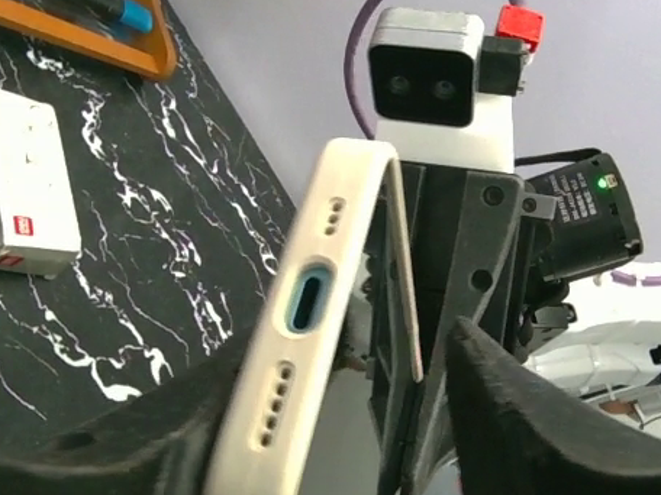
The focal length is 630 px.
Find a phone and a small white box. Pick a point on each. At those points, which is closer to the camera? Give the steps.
Phone: pixel (263, 445), depth ≈ 8.0 cm
Small white box: pixel (23, 233), depth ≈ 37.0 cm
Depths: 8.0 < 37.0
Answer: phone
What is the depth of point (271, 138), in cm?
75.9
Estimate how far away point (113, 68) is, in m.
0.558
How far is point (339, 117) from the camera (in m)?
0.749
